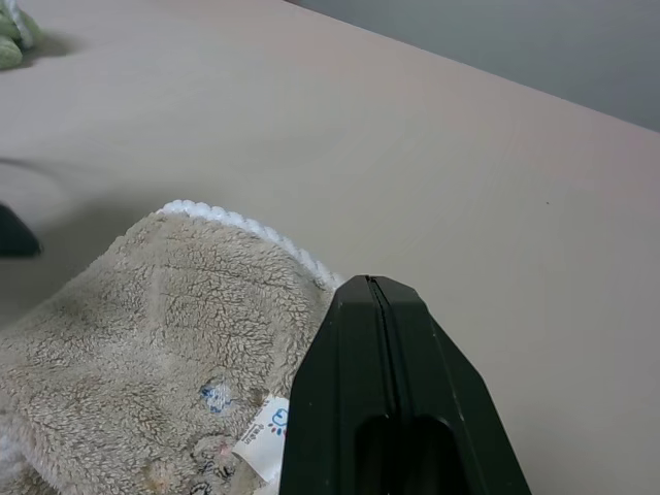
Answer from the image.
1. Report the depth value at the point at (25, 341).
14.6 cm.
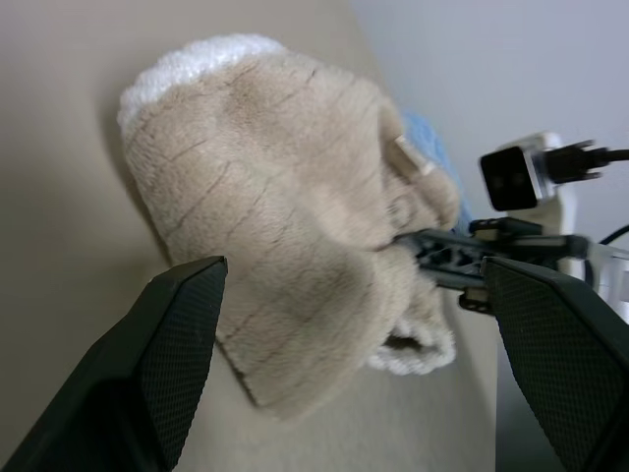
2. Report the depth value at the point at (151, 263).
11.3 cm.
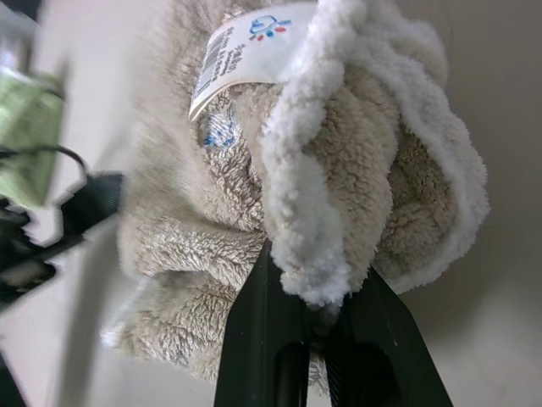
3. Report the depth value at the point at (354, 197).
6.8 cm.
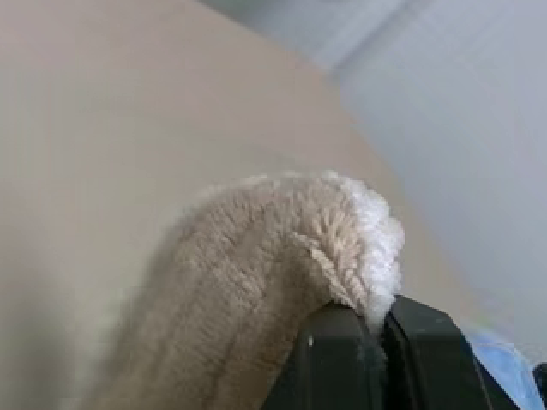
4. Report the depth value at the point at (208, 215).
11.4 cm.
